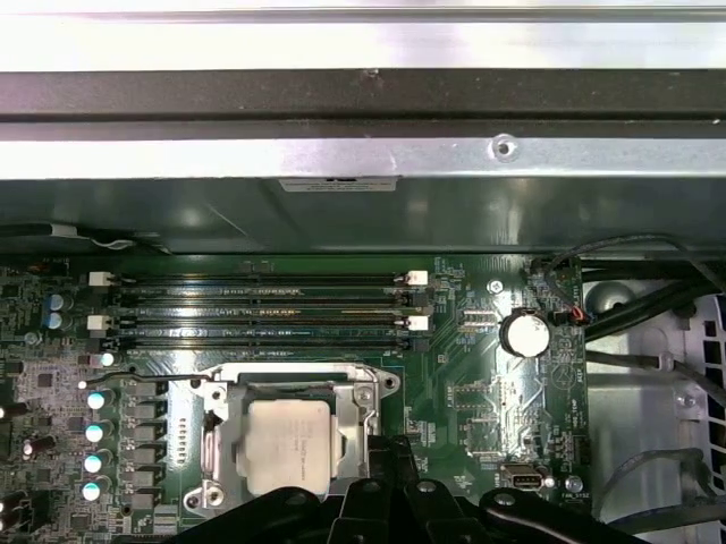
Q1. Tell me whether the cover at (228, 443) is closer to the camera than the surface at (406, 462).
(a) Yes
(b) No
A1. b

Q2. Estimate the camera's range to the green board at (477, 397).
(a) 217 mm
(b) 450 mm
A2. a

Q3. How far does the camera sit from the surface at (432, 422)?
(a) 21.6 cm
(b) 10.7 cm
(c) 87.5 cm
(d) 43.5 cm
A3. a

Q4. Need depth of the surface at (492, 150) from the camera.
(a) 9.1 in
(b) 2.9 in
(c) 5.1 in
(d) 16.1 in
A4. b

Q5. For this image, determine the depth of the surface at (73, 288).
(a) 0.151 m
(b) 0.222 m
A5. b

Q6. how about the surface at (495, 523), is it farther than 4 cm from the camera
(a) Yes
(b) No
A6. a

